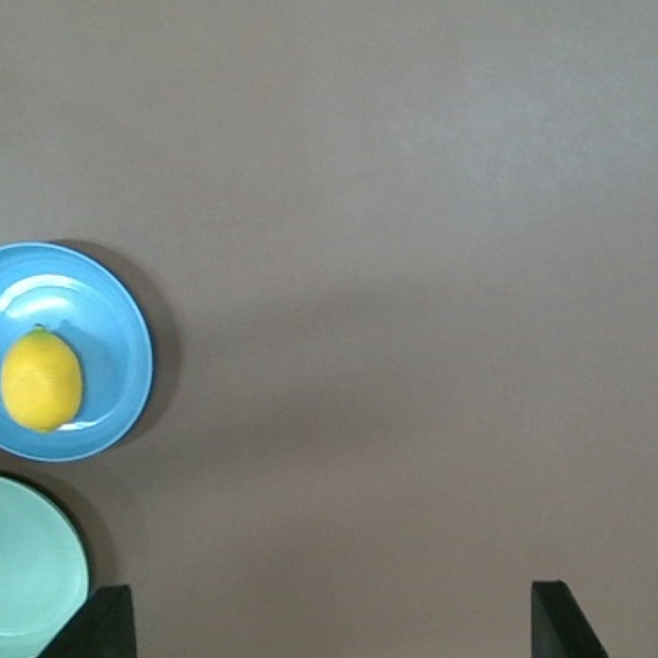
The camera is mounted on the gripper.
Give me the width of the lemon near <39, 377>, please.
74 millimetres.
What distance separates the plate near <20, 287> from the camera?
588 millimetres.
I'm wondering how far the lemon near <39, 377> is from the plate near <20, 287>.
97 millimetres.
